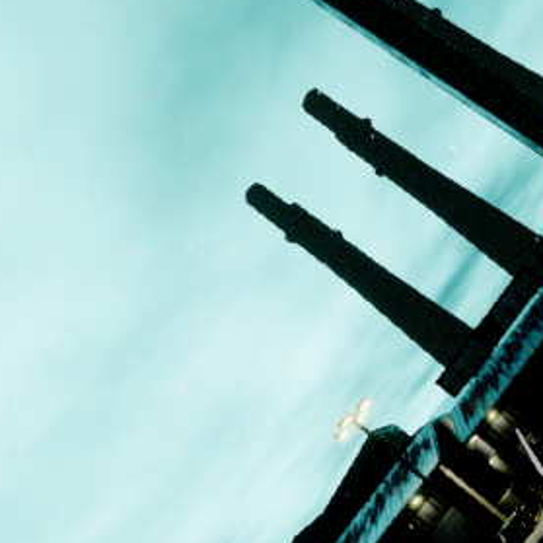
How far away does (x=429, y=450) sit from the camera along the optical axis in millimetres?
32501

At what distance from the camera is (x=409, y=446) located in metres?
36.6

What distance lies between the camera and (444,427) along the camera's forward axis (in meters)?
36.9

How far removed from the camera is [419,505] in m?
35.9

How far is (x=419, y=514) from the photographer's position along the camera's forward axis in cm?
3577

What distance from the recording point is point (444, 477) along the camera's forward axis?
35.3m

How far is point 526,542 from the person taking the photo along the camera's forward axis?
912 inches

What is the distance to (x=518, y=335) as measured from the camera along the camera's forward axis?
38390 millimetres

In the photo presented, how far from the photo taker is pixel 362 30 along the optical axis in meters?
3.95
